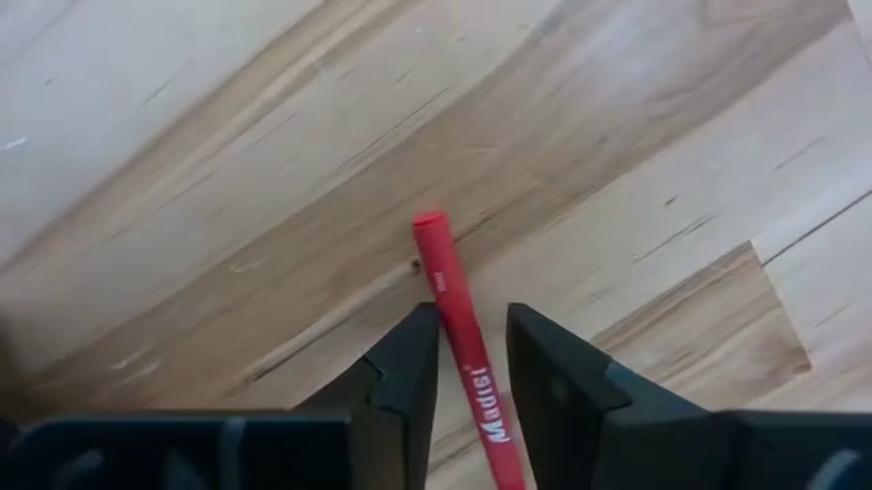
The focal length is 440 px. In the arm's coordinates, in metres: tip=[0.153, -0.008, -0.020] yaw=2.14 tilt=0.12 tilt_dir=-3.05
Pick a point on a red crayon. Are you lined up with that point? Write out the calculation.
Red crayon: at (443, 266)
Spot straight below the gripper: (479, 325)
Error right in the image: about -0.010 m
Error up in the image: about 0.018 m
Image right, in the arm's axes = (cos(yaw), sin(yaw)) = (cos(2.14), sin(2.14)) = (-0.539, 0.842)
Image up, in the arm's axes = (-sin(yaw), cos(yaw)) = (-0.842, -0.539)
Move = error right * image right + error up * image up = -0.010 * (-0.539, 0.842) + 0.018 * (-0.842, -0.539) = (-0.010, -0.018) m
Target = tip + move = (0.153, -0.008) + (-0.010, -0.018) = (0.143, -0.026) m
Distance to move = sqrt((-0.010)^2 + (-0.018)^2) = 0.021 m
Lined up (within 0.02 m)? 0.021 >= 0.02, so no
